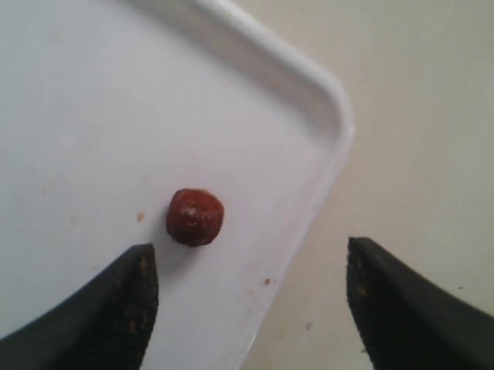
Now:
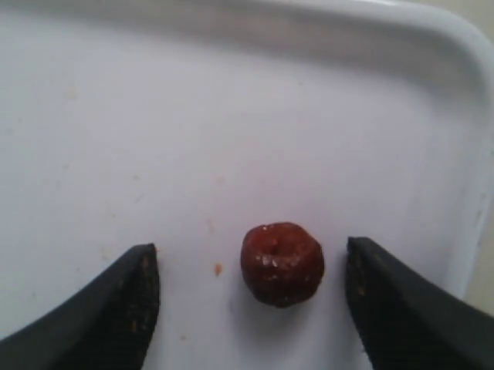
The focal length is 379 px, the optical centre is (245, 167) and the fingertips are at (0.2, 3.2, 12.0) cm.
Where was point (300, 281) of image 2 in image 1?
[210, 229]
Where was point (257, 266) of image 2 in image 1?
[183, 215]
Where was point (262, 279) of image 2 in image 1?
[186, 224]
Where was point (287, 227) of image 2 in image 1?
[204, 192]
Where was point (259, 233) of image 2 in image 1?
[187, 192]
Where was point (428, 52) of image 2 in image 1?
[310, 98]
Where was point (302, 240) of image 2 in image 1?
[214, 203]
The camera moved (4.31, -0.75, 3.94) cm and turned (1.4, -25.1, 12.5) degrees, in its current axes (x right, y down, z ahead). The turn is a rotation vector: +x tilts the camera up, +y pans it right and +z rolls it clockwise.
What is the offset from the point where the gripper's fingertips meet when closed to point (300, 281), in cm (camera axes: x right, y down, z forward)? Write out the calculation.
Same point in image 1: (210, 229)
Lens distortion: small
Corrected for the turn = (210, 229) rotated by (-1.4, 25.1, -12.5) degrees = (397, 230)
Parallax in x = 397 - 300 = 97 px
Pixels from centre = 397 - 245 = 152 px
Depth = (focal length * move right - pixels from centre * move ahead) / parallax = (379 * 4.31 - 152 * 3.94) / 97 = (1633.49 - 598.88) / 97 = 1034.61 / 97 = 10.7 cm
Right of the camera = (x - centre x) * depth / focal length = (300 - 245) * 10.7 / 379 = 1.6 cm
Down from the camera = (y - centre y) * depth / focal length = (281 - 167) * 10.7 / 379 = 3.2 cm
From the fingertips = (right, down, depth) - fingertips = (1.6, 3.2, 10.7) - (0.2, 3.2, 12.0) = (1.4, 0.0, -1.3) cm
Would the fingertips close on that exact spot? yes
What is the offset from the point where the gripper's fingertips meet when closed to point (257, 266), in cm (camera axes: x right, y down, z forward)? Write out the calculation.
Same point in image 1: (183, 215)
Lens distortion: small
Corrected for the turn = (183, 215) rotated by (-1.4, 25.1, -12.5) degrees = (365, 220)
Parallax in x = 365 - 257 = 108 px
Pixels from centre = 365 - 245 = 120 px
Depth = (focal length * move right - pixels from centre * move ahead) / parallax = (379 * 4.31 - 120 * 3.94) / 108 = (1633.49 - 472.8) / 108 = 1160.69 / 108 = 10.7 cm
Right of the camera = (x - centre x) * depth / focal length = (257 - 245) * 10.7 / 379 = 0.3 cm
Down from the camera = (y - centre y) * depth / focal length = (266 - 167) * 10.7 / 379 = 2.8 cm
From the fingertips = (right, down, depth) - fingertips = (0.3, 2.8, 10.7) - (0.2, 3.2, 12.0) = (0.1, -0.4, -1.3) cm
Would the fingertips close on that exact spot? yes
